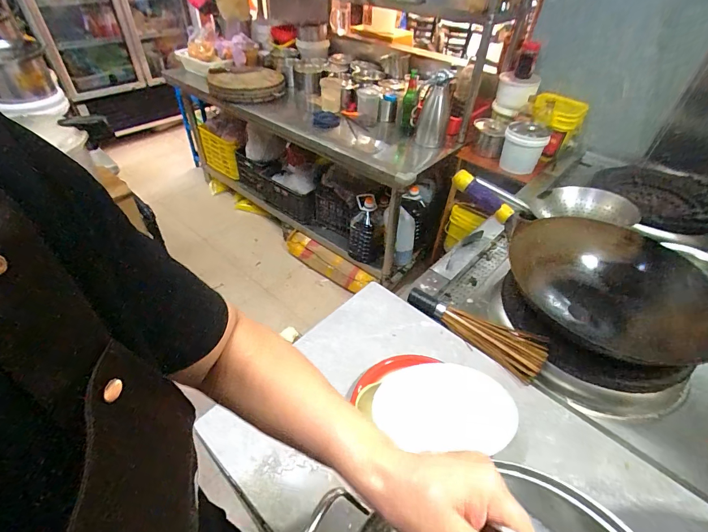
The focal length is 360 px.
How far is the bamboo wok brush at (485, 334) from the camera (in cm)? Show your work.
Edges: (414, 287), (539, 372)
Physical span parallel to the image plane ≈ 32.4 cm
Span in the image = sqrt((539 - 414)^2 + (372 - 287)^2) = 151 px
Depth = focal length * physical span / span in the image = 360 * 32.4 / 151 = 77.2 cm
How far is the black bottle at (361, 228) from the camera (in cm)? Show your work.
Edges: (365, 193), (361, 263)
Physical span parallel to the image plane ≈ 34.3 cm
Span in the image = sqrt((365 - 361)^2 + (263 - 193)^2) = 70 px
Depth = focal length * physical span / span in the image = 360 * 34.3 / 70 = 176.4 cm
